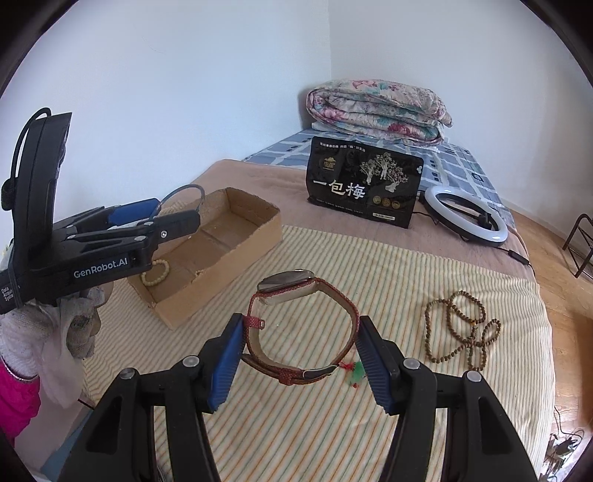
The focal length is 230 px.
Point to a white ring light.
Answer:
(465, 217)

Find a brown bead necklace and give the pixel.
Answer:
(463,330)

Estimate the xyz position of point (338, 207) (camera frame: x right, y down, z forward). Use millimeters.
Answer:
(86, -109, 478)

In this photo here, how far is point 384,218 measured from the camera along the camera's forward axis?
1.434 ft

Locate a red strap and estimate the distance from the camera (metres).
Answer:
[297,373], 0.096 metres

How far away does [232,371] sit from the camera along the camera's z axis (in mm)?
87

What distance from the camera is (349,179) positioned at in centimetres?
43.6

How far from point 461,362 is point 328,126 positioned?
117.6 centimetres

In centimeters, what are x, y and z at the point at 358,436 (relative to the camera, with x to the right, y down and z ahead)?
(6.5, 18.9, 18.1)

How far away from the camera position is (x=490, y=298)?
282 millimetres

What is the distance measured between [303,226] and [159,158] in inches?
17.55

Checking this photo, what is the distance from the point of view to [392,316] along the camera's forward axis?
11.29 inches

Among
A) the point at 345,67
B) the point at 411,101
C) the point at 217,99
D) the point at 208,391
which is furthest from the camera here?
the point at 345,67

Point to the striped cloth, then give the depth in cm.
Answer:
(334, 260), 37.1 cm

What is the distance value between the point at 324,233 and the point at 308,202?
127 mm

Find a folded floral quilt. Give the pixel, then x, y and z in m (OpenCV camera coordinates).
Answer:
(378, 109), at (0.395, -0.727, 0.895)

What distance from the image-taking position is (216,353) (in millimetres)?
81

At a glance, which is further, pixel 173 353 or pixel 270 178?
pixel 270 178

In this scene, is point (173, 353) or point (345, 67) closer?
point (173, 353)

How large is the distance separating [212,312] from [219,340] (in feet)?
0.78

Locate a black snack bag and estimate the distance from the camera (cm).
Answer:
[365, 185], 42.9 cm

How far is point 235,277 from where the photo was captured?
0.34 metres

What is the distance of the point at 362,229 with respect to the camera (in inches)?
16.94
